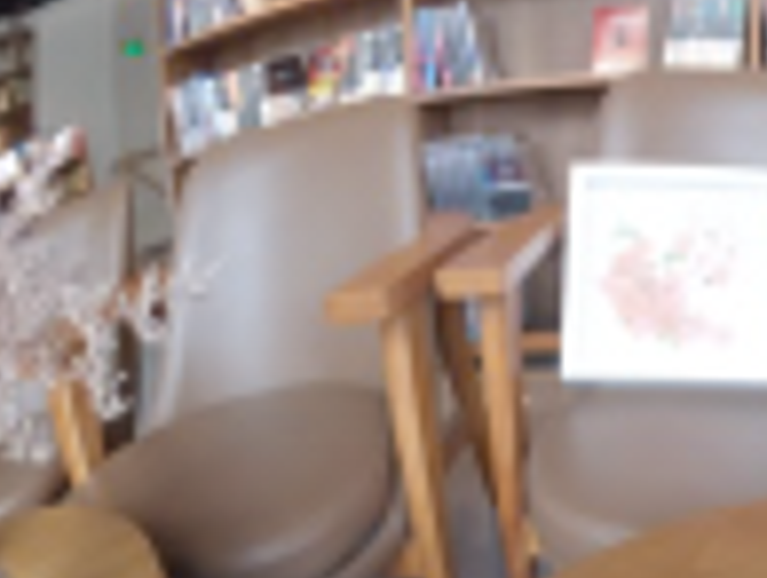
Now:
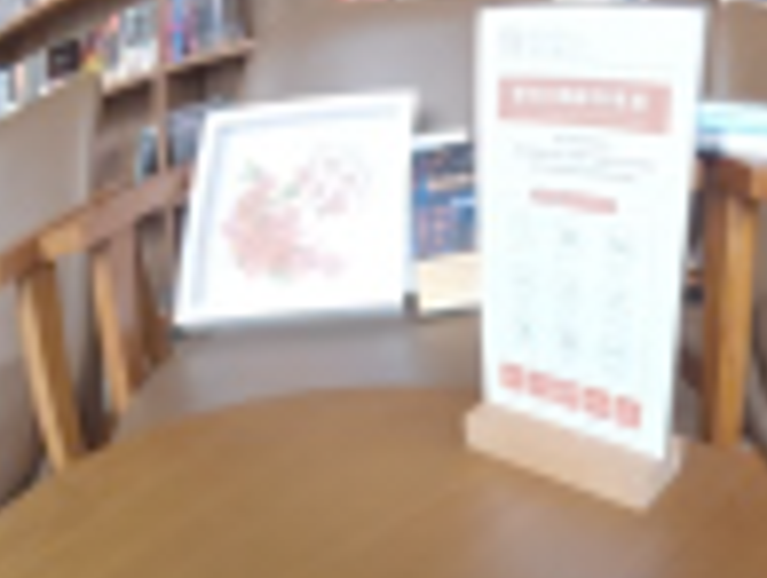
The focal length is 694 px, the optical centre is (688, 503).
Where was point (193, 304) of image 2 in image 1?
[576, 359]
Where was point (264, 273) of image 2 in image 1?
[651, 335]
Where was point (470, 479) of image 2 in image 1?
out of view
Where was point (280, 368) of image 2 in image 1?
[703, 434]
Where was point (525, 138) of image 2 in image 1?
out of view
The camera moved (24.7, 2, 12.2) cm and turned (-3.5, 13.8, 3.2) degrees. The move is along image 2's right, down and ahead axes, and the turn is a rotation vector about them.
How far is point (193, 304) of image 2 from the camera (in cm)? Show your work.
Match in image 1: (576, 359)
Lens distortion: too large to triangulate
Depth by eye ≈ 64.0 cm
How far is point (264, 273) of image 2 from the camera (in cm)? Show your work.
Match in image 1: (651, 335)
Lens distortion: too large to triangulate
Depth by eye ≈ 67.8 cm
